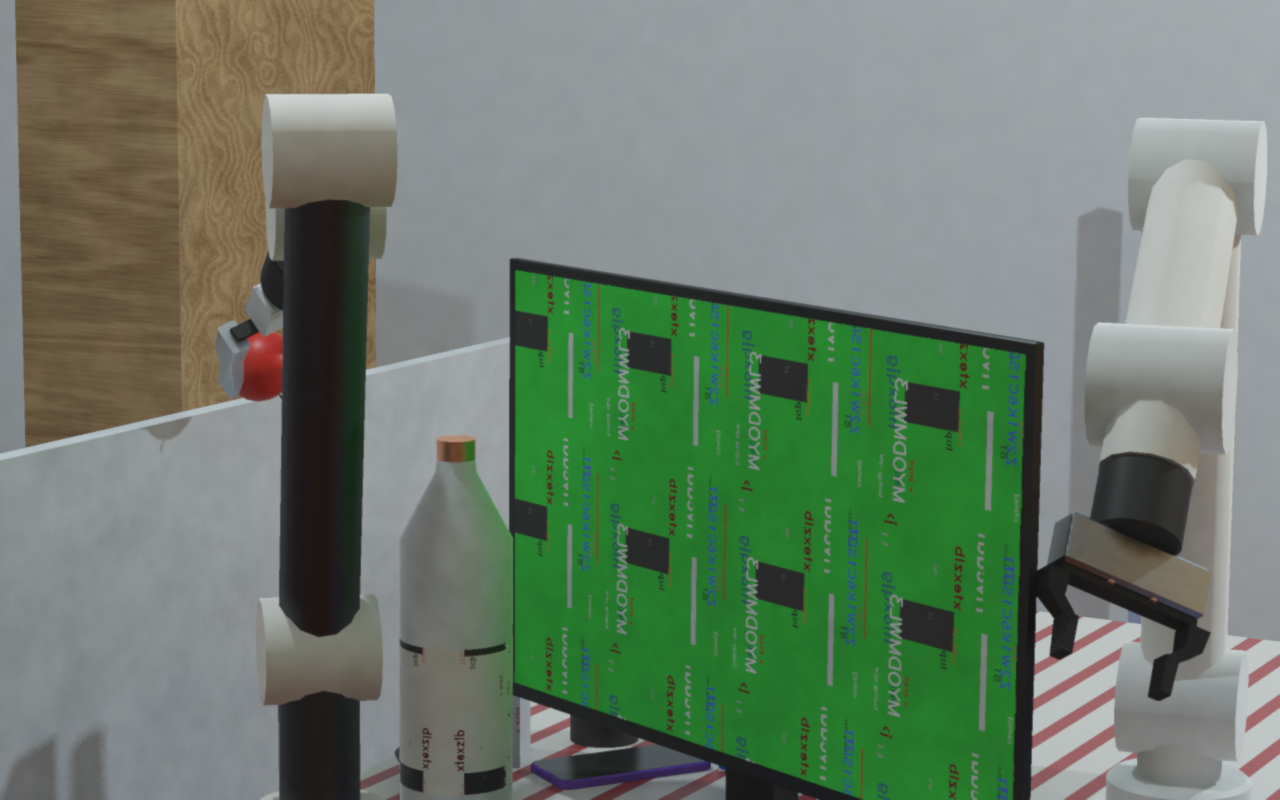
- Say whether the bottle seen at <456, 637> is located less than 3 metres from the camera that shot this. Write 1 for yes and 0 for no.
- 1
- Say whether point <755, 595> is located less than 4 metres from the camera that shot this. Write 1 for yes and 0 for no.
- 1
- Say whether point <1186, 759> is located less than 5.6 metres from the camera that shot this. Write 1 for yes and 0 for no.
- 1
